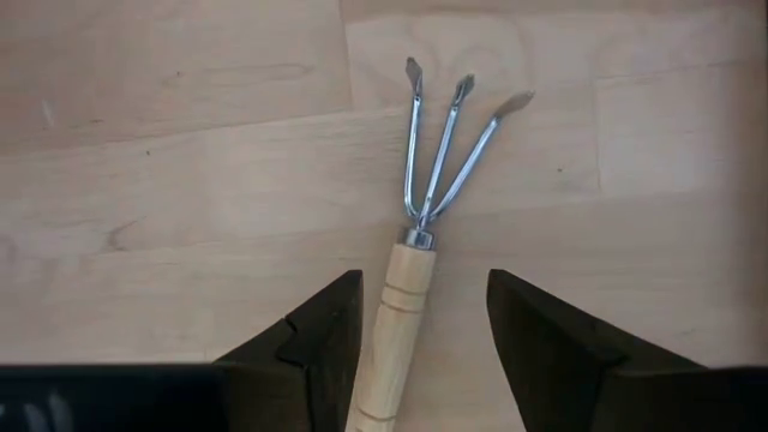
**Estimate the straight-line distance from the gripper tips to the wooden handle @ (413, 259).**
approximately 48 millimetres

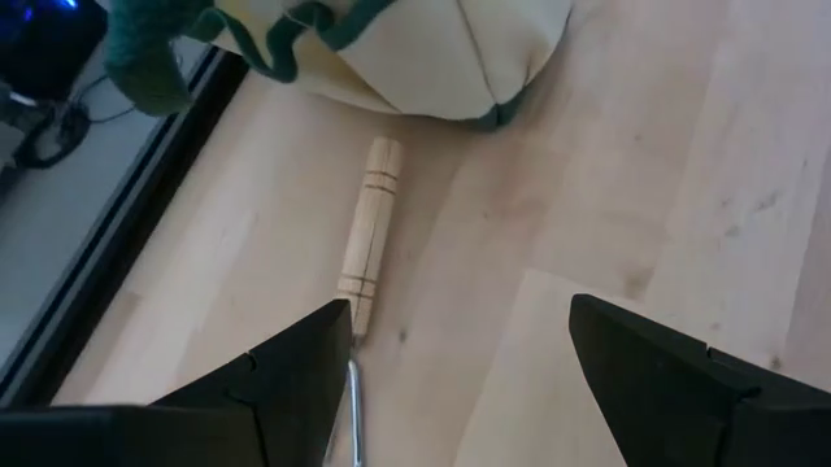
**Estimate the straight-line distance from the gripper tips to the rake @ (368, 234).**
approximately 94 millimetres

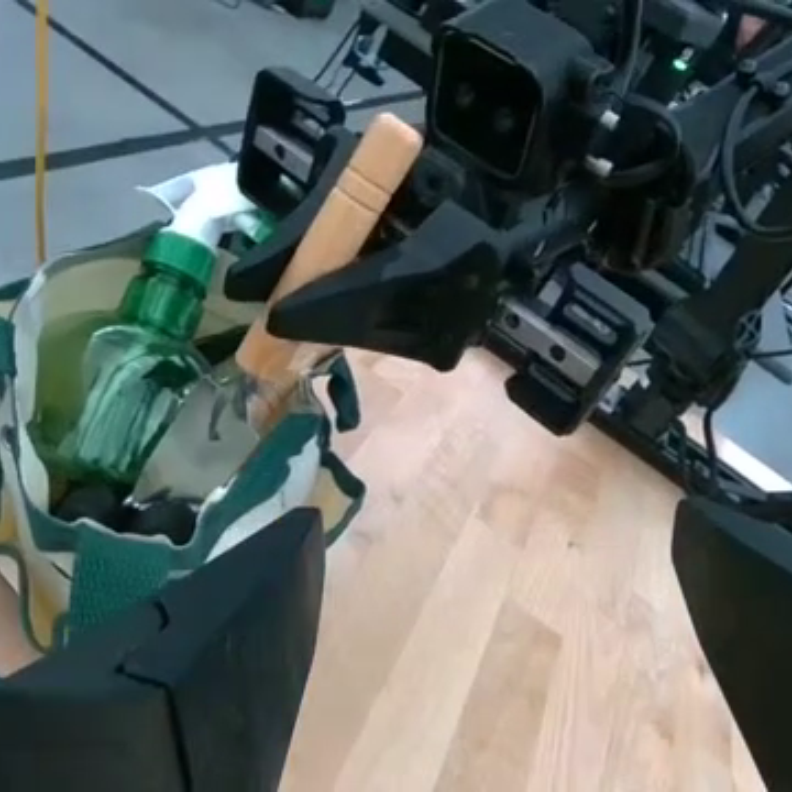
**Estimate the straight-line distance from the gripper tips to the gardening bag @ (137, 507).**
approximately 183 millimetres

